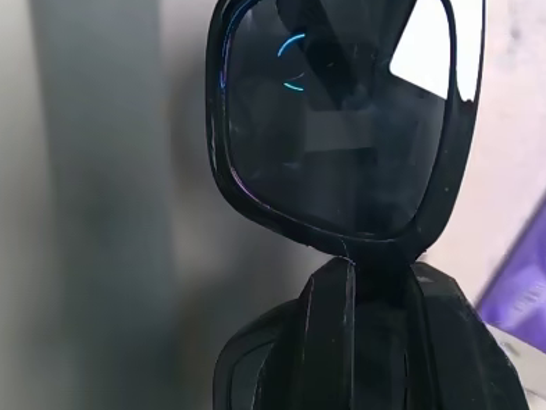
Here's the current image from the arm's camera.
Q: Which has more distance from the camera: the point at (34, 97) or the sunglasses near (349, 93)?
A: The point at (34, 97)
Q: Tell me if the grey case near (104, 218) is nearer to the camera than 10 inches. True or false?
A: True
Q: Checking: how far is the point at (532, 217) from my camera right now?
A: 10.8 inches
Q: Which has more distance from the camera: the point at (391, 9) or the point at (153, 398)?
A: The point at (153, 398)
